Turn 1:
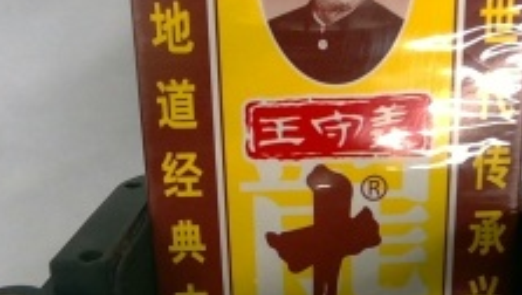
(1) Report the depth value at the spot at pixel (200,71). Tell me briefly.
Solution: Estimated at 0.074 m.
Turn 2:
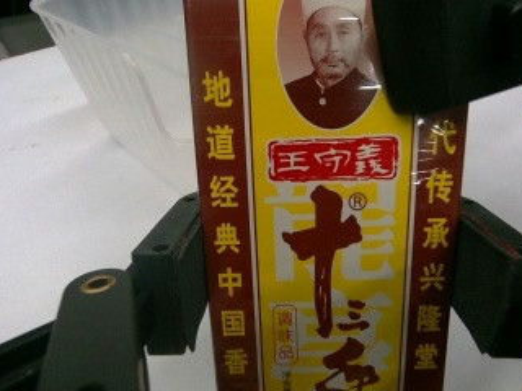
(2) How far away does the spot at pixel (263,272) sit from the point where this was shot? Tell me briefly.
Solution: It's about 0.081 m away.
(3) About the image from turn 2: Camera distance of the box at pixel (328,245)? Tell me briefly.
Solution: Close to 0.078 m.
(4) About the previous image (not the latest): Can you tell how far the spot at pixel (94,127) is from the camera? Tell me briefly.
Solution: Its depth is about 0.124 m.
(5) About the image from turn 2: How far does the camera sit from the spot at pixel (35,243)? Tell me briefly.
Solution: The camera is 0.208 m from the spot at pixel (35,243).
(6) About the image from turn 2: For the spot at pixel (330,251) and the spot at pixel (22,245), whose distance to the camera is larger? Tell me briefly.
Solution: The farther one is the spot at pixel (22,245).
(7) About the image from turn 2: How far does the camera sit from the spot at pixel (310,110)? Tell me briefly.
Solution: 0.072 m from the camera.
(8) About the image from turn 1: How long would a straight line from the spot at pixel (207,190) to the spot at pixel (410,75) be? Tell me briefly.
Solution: Roughly 0.034 m in a straight line.
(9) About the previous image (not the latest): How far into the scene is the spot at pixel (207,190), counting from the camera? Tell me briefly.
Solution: 0.077 m from the camera.
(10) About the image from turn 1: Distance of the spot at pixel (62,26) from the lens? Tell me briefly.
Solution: Maybe 0.123 m.
